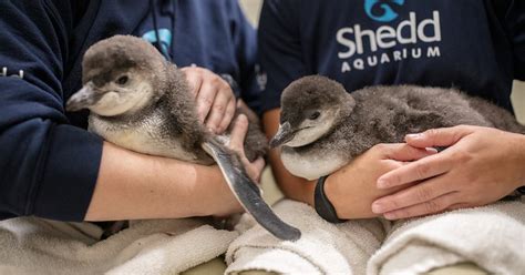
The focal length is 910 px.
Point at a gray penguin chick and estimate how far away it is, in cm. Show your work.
Position in the image: (164, 118)
Edges: (84, 55), (299, 233)
Span in the image = sqrt((299 - 84)^2 + (233 - 55)^2) = 279 px
True span ≈ 31.8 cm
Depth = focal length * true span / span in the image = 910 * 31.8 / 279 = 103.7 cm
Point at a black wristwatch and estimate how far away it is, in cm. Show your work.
Position in the image: (325, 203)
Edges: (317, 180), (331, 222)
Span in the image = sqrt((331 - 317)^2 + (222 - 180)^2) = 44 px
True span ≈ 5.3 cm
Depth = focal length * true span / span in the image = 910 * 5.3 / 44 = 109.6 cm
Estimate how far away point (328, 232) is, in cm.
106.3
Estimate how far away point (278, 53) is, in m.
1.255
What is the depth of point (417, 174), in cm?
101.5
